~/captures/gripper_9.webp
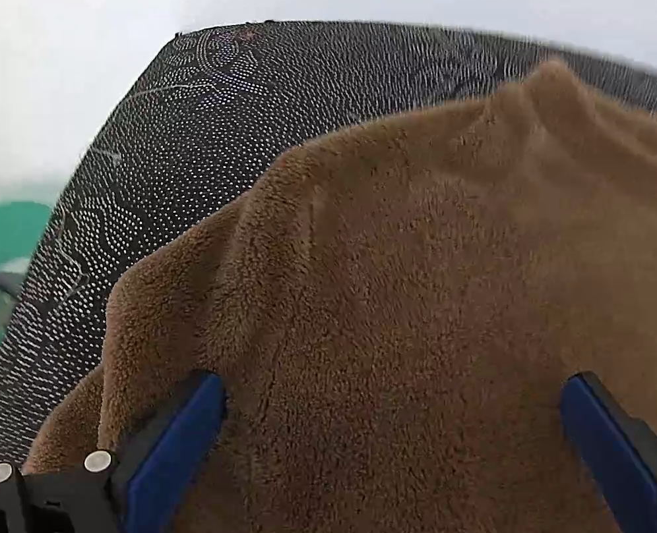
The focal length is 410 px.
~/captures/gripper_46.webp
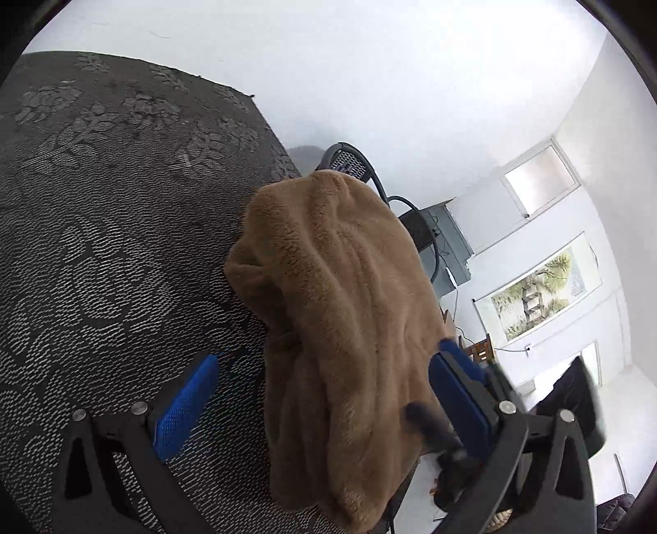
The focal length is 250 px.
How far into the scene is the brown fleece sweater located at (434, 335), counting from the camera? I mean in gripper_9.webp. about 11.4 cm
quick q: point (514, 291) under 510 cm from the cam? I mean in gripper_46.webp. yes
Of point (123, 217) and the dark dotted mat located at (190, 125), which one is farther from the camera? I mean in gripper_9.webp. the dark dotted mat located at (190, 125)
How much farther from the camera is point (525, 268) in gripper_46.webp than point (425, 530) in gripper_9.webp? 216.1 cm
